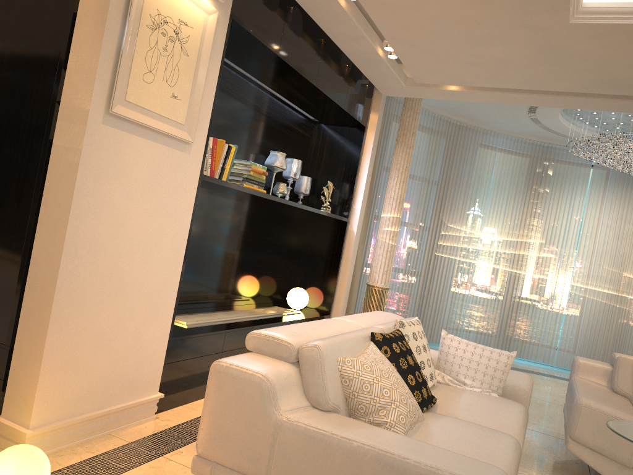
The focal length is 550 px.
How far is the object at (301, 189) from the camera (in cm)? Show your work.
Opposite edges: (305, 175), (299, 204)
Physical size: about 27.0 cm
Size in the image = sqrt((305 - 299)^2 + (204 - 175)^2) = 30 px
Depth = focal length * physical size / size in the image = 550 * 27.0 / 30 = 495.0 cm
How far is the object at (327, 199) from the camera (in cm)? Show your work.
Opposite edges: (328, 181), (324, 211)
Physical size: about 28.4 cm
Size in the image = sqrt((328 - 324)^2 + (211 - 181)^2) = 30 px
Depth = focal length * physical size / size in the image = 550 * 28.4 / 30 = 520.7 cm
